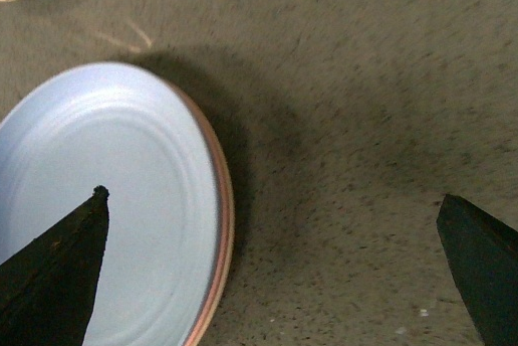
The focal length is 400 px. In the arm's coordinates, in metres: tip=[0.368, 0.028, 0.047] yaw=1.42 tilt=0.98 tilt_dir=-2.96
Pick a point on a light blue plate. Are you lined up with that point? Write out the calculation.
Light blue plate: pixel (131, 162)
Spot straight below the gripper: (365, 245)
Error right in the image ≈ -0.150 m
Error up in the image ≈ 0.058 m
Image right, in the arm's axes = (cos(yaw), sin(yaw)) = (cos(1.42), sin(1.42)) = (0.150, 0.989)
Image up, in the arm's axes = (-sin(yaw), cos(yaw)) = (-0.989, 0.150)
Move = error right × image right + error up × image up = -0.150 × (0.150, 0.989) + 0.058 × (-0.989, 0.150) = (-0.080, -0.140) m
Target = tip + move = (0.368, 0.028) + (-0.080, -0.140) = (0.288, -0.112) m
Distance to move = √((-0.080)² + (-0.140)²) = 0.161 m
Lined up (within 0.02 m)? 0.161 ≥ 0.02, so no
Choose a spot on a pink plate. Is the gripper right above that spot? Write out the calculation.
Pink plate: pixel (224, 211)
Spot straight below the gripper: (365, 245)
Error right in the image ≈ -0.070 m
Error up in the image ≈ 0.018 m
Image right, in the arm's axes = (cos(yaw), sin(yaw)) = (cos(1.42), sin(1.42)) = (0.150, 0.989)
Image up, in the arm's axes = (-sin(yaw), cos(yaw)) = (-0.989, 0.150)
Move = error right × image right + error up × image up = -0.070 × (0.150, 0.989) + 0.018 × (-0.989, 0.150) = (-0.028, -0.067) m
Target = tip + move = (0.368, 0.028) + (-0.028, -0.067) = (0.340, -0.039) m
Distance to move = √((-0.028)² + (-0.067)²) = 0.073 m
Lined up (within 0.02 m)? 0.073 ≥ 0.02, so no
